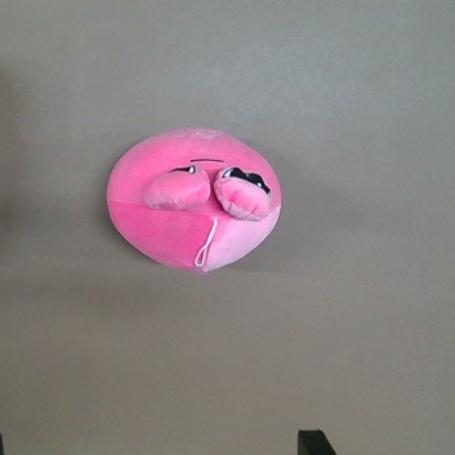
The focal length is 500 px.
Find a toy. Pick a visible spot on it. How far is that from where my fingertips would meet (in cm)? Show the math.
Where the fingertips would meet: pixel (151, 441), depth ≈ 16.4 cm
Toy: pixel (195, 196), depth ≈ 42.8 cm
Ahead = object depth - fingertip depth = 42.8 - 16.4 = 26.4 cm
Right of the fingertips ≈ 2.0 cm
Down from the fingertips ≈ -11.4 cm
Straight-line distance = √(ahead² + right² + down²) = √(26.4² + 2.0² + (-11.4)²) = 28.8 cm
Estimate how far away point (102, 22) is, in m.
0.570
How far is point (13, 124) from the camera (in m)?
0.598
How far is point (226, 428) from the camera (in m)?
0.697
